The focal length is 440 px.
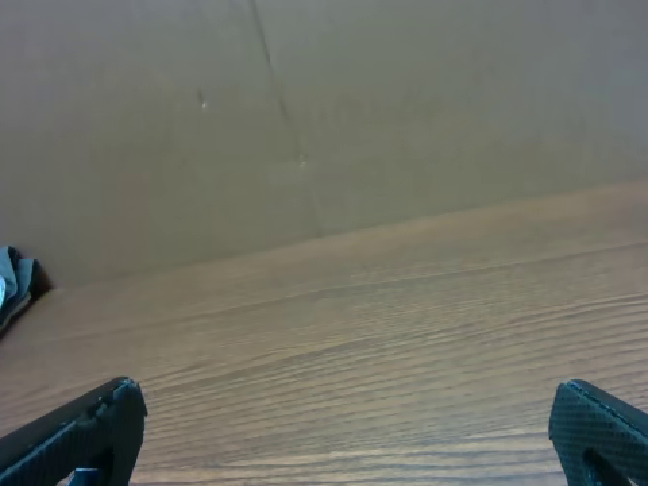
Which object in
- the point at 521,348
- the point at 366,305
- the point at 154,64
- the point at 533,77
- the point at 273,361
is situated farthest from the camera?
the point at 154,64

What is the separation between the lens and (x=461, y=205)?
23.86 inches

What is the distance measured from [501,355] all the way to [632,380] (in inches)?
3.56

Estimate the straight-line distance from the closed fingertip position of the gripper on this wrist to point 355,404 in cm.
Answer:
26.8

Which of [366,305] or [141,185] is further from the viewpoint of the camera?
[141,185]

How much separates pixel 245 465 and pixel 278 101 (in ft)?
1.389

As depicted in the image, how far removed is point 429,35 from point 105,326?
21.48 inches

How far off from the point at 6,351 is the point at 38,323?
0.059m

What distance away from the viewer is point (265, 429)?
0.348 m

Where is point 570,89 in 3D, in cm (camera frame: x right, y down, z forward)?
(30.5, -19.0, 52.2)

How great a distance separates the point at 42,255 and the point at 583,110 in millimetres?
817

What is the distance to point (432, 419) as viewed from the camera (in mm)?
312

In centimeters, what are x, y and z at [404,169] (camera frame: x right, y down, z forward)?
(11.0, -10.0, 59.1)

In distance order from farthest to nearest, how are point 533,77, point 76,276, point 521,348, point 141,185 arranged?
point 76,276, point 141,185, point 533,77, point 521,348

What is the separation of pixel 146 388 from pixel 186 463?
0.124 meters

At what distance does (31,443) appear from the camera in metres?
0.066

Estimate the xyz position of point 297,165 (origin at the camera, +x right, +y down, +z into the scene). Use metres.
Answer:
(-0.035, -0.106, 0.604)

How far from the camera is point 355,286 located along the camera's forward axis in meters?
0.503

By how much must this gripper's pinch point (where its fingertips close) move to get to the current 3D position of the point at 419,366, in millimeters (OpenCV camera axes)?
(75, 69, 268)

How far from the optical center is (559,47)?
503 mm

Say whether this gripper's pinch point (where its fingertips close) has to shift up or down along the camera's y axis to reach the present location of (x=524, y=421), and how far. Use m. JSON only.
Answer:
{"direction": "down", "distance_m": 0.087}

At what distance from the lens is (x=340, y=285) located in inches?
20.26

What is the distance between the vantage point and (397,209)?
0.619 metres

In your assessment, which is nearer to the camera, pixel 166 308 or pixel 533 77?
pixel 533 77

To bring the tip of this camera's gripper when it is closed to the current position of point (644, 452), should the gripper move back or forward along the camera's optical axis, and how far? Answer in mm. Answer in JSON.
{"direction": "back", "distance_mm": 30}

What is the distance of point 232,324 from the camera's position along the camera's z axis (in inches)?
19.70
